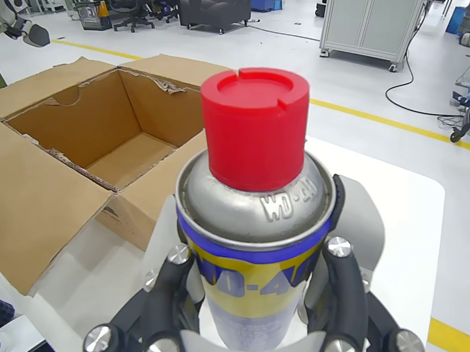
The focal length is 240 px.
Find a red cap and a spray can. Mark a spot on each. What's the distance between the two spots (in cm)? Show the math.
Red cap: at (254, 110), depth ≈ 6.1 cm
Spray can: at (256, 203), depth ≈ 7.6 cm
Offset across the image ≈ 2.4 cm
Depth offset = 7.6 − 6.1 = 1.5 cm
Straight-line distance = √(offset across the image² + depth offset²) = √(2.4² + 1.5²) = 2.8 cm
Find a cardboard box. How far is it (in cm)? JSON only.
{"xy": [84, 139], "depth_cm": 46.7}
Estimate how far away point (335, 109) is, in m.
1.94
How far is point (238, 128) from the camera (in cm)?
6.4
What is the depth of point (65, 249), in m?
0.22
